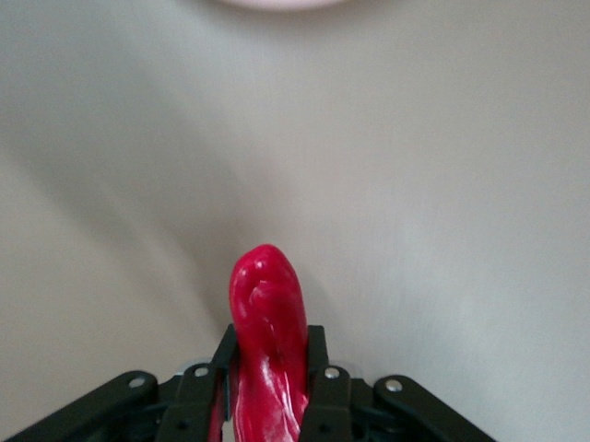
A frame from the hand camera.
For my depth test, please say which of the glossy red chili pepper @ [267, 342] and the surface at [291, 81] is the farther object. Answer: The surface at [291, 81].
How far does the camera sit from the surface at [261, 257]? Report lengths in cm. Answer: 13.5 cm.
What is the distance between the camera and the surface at [353, 144]? Report lengths in cm. Answer: 20.5 cm.
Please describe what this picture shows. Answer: The picture shows a glossy red object held upright between the black jaws of a gripper, above a plain, pale surface, with the edge of a pale pinkish object at the top.
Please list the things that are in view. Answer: Glossy red object, black gripper jaws, pale surface, pale pinkish object at the top edge
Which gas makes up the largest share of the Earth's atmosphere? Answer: Nitrogen makes up the largest share of the Earth's atmosphere.
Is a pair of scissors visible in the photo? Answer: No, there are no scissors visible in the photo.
If you measured from the camera, would the surface at [344, 416] or the surface at [465, 70] be closer? Answer: The surface at [344, 416].
